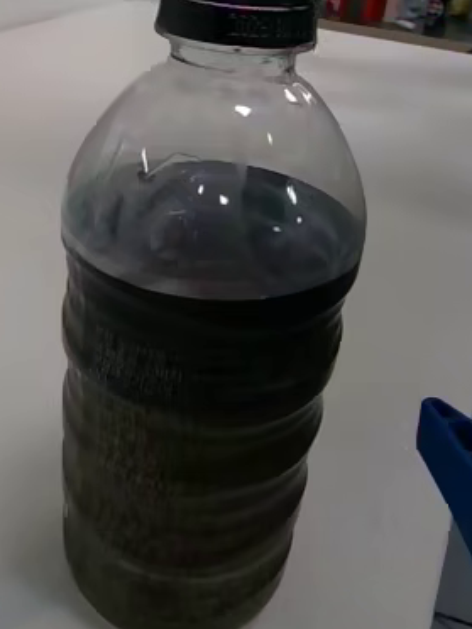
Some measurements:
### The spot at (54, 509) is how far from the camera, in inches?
Close to 8.7 inches.

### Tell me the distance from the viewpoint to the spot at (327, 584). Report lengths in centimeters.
It's 21.4 centimeters away.

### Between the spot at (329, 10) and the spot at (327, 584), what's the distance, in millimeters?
Close to 1770 millimeters.

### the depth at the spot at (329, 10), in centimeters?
Roughly 172.5 centimeters from the viewpoint.

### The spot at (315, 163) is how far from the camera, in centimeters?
Estimated at 13.1 centimeters.

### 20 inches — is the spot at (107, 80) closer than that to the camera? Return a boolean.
false

